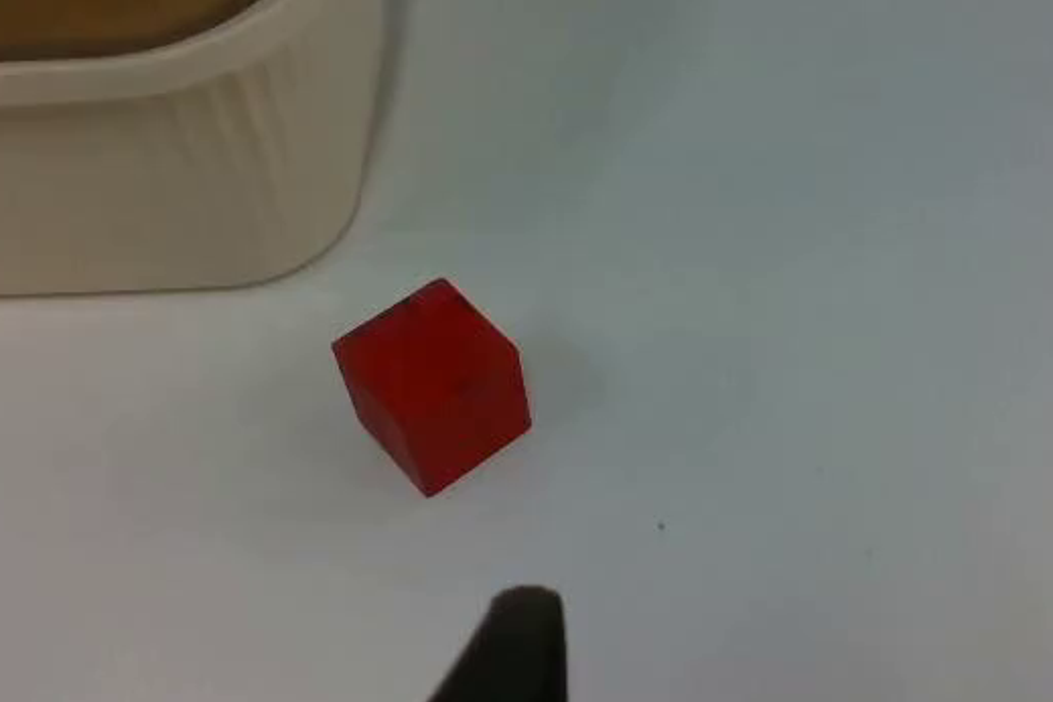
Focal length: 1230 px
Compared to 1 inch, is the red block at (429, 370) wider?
yes
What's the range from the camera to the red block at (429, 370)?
17 inches
